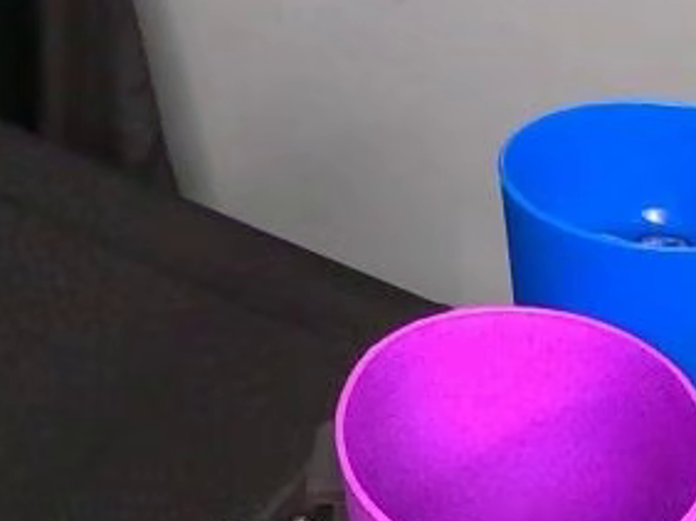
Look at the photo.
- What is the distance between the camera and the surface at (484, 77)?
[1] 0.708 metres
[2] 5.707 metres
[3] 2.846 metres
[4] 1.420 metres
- [1] 0.708 metres
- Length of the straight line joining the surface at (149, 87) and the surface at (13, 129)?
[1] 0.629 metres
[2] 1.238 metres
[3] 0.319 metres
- [3] 0.319 metres
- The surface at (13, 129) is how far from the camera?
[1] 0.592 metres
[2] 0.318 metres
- [1] 0.592 metres
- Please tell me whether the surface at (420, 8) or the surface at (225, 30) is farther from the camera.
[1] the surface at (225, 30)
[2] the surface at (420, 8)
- [1] the surface at (225, 30)
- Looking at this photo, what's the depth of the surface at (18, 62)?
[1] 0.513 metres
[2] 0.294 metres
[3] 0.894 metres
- [3] 0.894 metres
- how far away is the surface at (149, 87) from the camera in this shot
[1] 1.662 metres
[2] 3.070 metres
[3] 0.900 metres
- [3] 0.900 metres
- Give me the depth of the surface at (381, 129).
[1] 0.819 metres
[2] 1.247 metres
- [1] 0.819 metres
